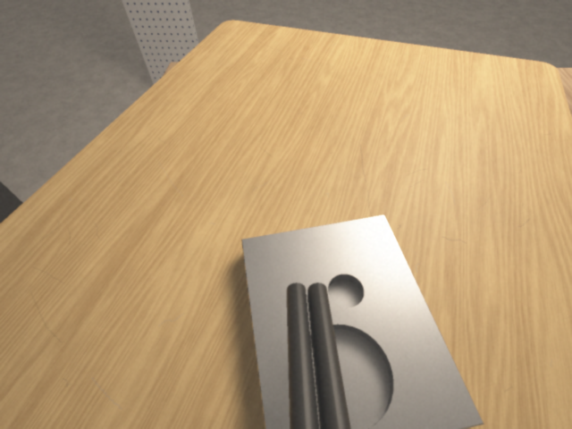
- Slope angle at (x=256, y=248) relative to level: 0°
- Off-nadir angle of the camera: 37°
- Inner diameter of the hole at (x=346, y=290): 0.017 m
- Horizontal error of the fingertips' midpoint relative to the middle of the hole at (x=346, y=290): 0.026 m
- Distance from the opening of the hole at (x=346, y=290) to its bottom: 0.007 m
